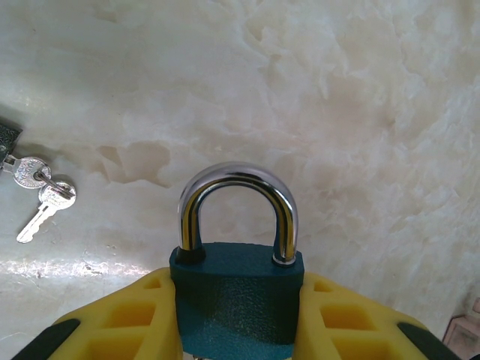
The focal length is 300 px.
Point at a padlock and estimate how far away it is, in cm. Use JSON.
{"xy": [237, 290], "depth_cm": 7.5}
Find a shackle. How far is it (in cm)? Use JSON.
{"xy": [226, 174], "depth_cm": 7.4}
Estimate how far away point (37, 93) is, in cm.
14.4
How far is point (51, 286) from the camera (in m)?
0.17
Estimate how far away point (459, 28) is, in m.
0.27
